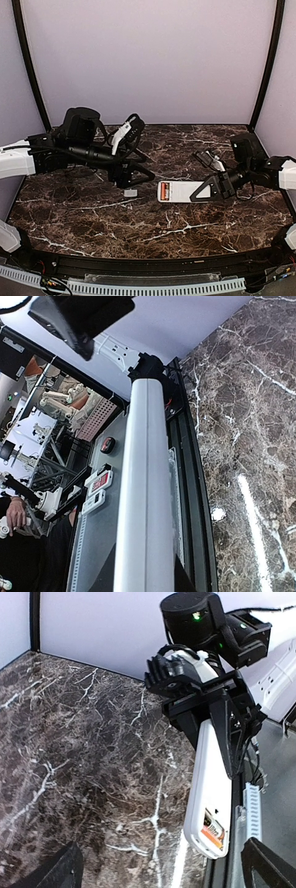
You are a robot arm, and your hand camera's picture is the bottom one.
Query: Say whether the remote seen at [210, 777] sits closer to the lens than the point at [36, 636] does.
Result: Yes.
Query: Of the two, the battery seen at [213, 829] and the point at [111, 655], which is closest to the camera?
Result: The battery seen at [213, 829].
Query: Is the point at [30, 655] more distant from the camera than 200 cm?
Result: No.
